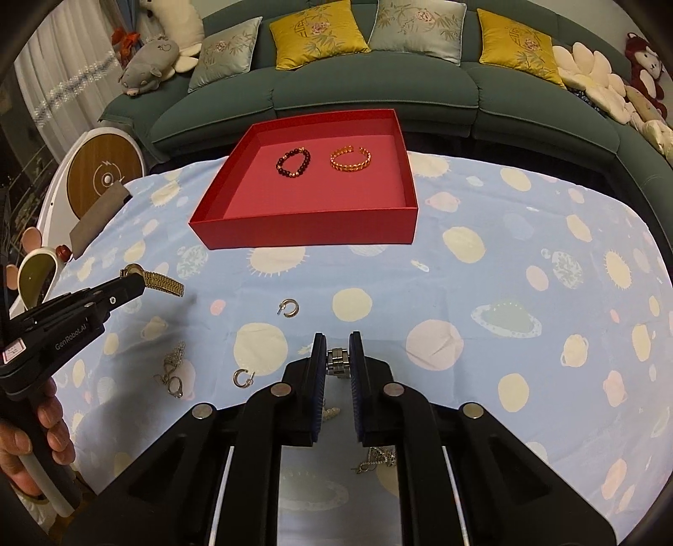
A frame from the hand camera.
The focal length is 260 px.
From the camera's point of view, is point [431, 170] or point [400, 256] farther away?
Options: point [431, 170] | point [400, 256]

point [431, 170]

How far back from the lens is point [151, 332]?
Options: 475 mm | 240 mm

240 mm

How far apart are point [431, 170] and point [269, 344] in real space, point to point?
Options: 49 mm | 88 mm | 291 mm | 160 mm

291 mm

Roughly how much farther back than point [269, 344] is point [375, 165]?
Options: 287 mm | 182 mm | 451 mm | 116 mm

116 mm

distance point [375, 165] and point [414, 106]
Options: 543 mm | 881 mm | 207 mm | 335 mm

543 mm

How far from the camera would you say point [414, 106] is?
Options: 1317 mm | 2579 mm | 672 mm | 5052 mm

672 mm

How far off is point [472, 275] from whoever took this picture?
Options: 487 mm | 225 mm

225 mm

